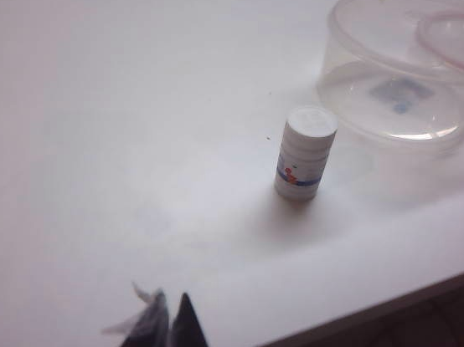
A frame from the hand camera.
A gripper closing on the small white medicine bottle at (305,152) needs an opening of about 1.2 inches.
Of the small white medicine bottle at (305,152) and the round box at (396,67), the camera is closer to the small white medicine bottle.
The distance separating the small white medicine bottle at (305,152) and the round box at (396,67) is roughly 4.3 inches.
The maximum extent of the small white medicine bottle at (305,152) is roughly 2.7 inches.
